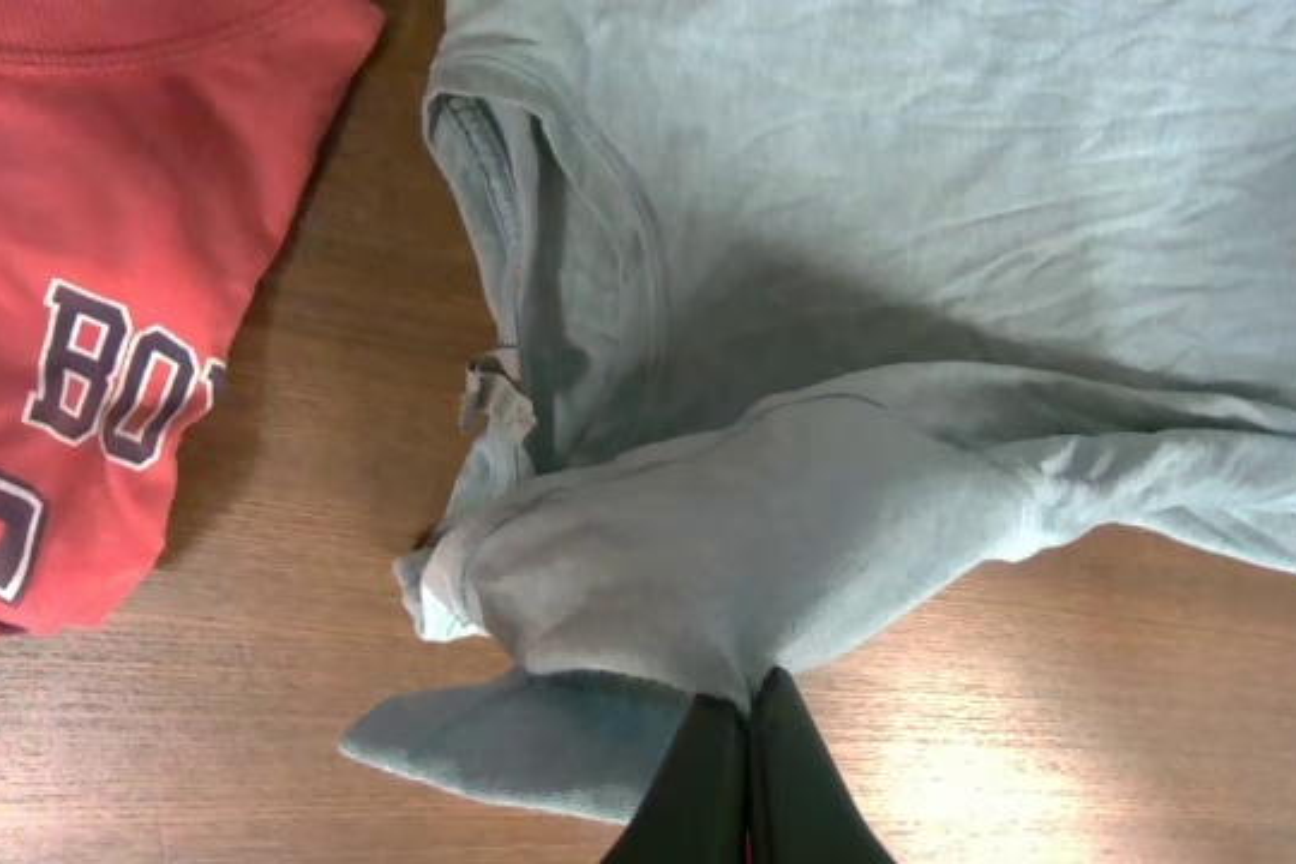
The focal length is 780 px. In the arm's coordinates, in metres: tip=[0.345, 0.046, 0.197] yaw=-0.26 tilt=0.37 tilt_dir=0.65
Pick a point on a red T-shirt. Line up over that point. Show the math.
Red T-shirt: at (159, 97)
Going straight down, the gripper lands at: (623, 436)
Gap right in the picture ~ -0.131 m
Gap up in the picture ~ 0.106 m
Picture right, in the arm's axes = (cos(yaw), sin(yaw)) = (cos(-0.26), sin(-0.26)) = (0.966, -0.257)
Picture up, in the arm's axes = (-sin(yaw), cos(yaw)) = (0.257, 0.966)
Move = gap right * picture right + gap up * picture up = -0.131 * (0.966, -0.257) + 0.106 * (0.257, 0.966) = (-0.099, 0.136) m
New position = tip + move = (0.345, 0.046) + (-0.099, 0.136) = (0.246, 0.182) m
Distance to move = sqrt((-0.099)**2 + 0.136**2) = 0.168 m
Lined up already (within 0.02 m)? 0.168 >= 0.02, so no
